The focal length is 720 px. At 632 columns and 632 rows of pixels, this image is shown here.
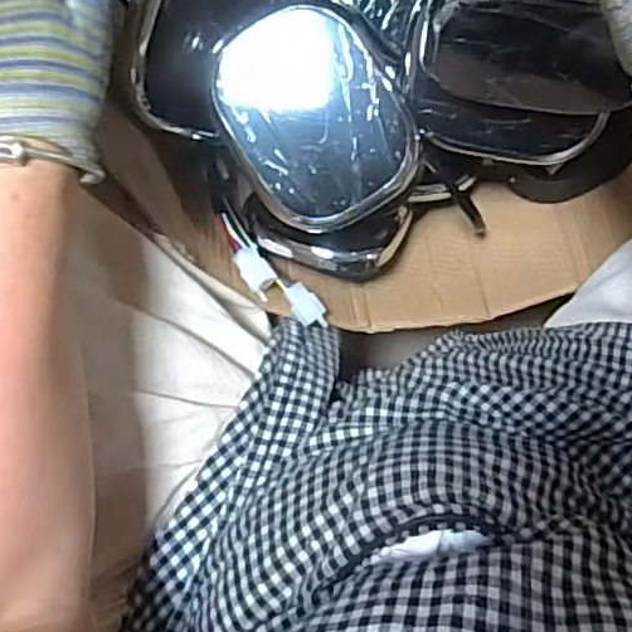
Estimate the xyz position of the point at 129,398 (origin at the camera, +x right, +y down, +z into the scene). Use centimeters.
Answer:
(-10.3, 4.7, 42.6)

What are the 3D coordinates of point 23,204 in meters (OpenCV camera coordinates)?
(-0.118, -0.046, 0.315)

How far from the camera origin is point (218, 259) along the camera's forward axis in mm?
517

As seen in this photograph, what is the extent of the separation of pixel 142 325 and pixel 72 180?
11.5 centimetres

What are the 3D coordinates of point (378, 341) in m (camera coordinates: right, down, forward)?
(0.076, 0.030, 0.827)

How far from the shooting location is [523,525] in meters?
0.334

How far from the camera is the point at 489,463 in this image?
13.91 inches

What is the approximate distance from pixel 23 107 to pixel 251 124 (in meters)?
0.179

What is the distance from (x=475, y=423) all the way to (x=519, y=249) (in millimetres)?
212

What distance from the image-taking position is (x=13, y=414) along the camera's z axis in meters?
0.314

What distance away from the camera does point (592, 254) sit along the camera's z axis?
1.755 feet

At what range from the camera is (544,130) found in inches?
18.42

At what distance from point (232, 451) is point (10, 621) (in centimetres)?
15.7

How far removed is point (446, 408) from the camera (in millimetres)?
420

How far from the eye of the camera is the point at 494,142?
0.488 metres

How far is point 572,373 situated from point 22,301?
321 millimetres

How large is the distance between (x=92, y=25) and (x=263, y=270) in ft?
0.719

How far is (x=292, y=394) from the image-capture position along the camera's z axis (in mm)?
468
